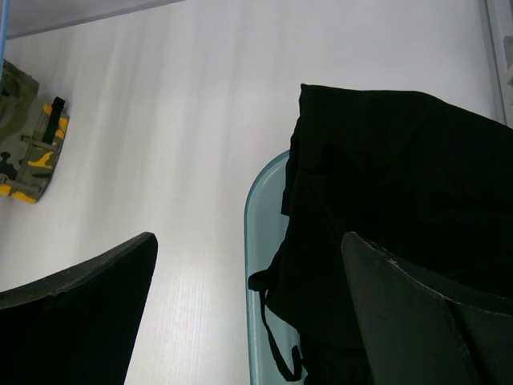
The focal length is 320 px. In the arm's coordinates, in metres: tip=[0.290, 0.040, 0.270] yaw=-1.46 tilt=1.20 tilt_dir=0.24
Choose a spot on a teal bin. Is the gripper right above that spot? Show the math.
Teal bin: pixel (264, 222)
Spot straight below the gripper: (297, 261)
Offset right in the picture ≈ -0.050 m
Offset up in the picture ≈ 0.053 m
Picture right, in the arm's axes = (cos(yaw), sin(yaw)) = (cos(-1.46), sin(-1.46)) = (0.111, -0.994)
Picture up, in the arm's axes = (-sin(yaw), cos(yaw)) = (0.994, 0.111)
Move = offset right · picture right + offset up · picture up = -0.050 · (0.111, -0.994) + 0.053 · (0.994, 0.111) = (0.047, 0.056) m
Goal = tip + move = (0.290, 0.040) + (0.047, 0.056) = (0.337, 0.096) m
Length of the move = √(0.047² + 0.056²) = 0.073 m
Lined up (within 0.02 m)? 0.073 ≥ 0.02, so no
